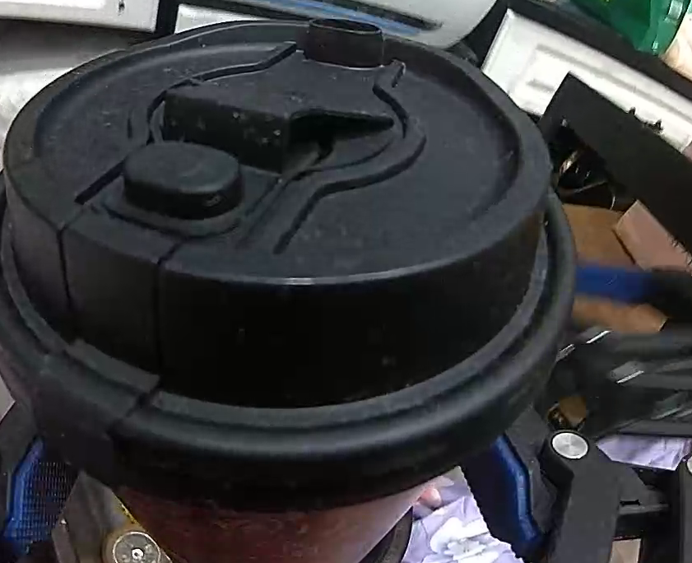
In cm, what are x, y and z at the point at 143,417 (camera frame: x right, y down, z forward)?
(-2.1, 1.5, 4.9)

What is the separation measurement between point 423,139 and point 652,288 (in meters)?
0.200

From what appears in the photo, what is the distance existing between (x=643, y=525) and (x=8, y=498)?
0.350 feet

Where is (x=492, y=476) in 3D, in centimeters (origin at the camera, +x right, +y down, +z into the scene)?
(2.7, 3.5, 8.4)

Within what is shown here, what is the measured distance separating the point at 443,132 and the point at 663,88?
95.9 centimetres

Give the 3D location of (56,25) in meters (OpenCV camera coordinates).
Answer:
(-0.435, -0.384, 0.603)

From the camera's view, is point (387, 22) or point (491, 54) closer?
point (387, 22)

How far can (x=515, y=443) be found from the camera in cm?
8.2

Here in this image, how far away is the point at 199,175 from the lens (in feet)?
0.168

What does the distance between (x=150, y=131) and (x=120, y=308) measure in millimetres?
28

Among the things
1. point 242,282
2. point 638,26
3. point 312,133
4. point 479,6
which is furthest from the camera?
point 638,26

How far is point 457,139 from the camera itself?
0.229 ft

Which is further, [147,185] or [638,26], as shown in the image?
[638,26]

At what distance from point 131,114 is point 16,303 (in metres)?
0.031

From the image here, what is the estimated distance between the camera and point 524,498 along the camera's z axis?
0.246 feet

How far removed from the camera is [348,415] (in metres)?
0.053

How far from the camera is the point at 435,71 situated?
81 millimetres

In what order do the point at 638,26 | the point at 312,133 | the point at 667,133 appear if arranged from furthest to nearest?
the point at 667,133
the point at 638,26
the point at 312,133

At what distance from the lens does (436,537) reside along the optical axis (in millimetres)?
712

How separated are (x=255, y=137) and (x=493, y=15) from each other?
72.1 centimetres

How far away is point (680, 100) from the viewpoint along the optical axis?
787 millimetres

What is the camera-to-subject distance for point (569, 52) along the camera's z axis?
2.244 ft

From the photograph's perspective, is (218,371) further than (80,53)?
No
